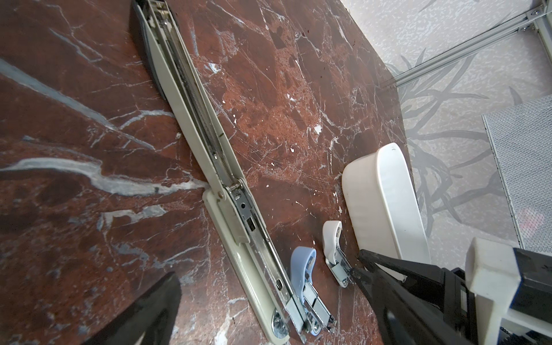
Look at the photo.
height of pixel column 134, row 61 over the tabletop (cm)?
Its height is 0.0 cm.
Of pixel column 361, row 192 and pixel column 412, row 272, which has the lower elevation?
Pixel column 361, row 192 is lower.
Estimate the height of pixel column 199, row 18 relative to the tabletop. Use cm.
Its height is 0.0 cm.
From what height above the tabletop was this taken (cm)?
The camera is at 15.9 cm.
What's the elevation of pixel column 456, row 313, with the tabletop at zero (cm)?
It's 12.3 cm up.
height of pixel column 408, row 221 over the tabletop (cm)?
Its height is 4.7 cm.
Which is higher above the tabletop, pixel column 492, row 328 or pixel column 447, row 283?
It's pixel column 492, row 328.
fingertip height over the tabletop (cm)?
I'd estimate 8.2 cm.
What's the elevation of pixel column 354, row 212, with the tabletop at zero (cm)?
Its height is 1.6 cm.
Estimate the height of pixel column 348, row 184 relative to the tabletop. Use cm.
It's 1.6 cm up.
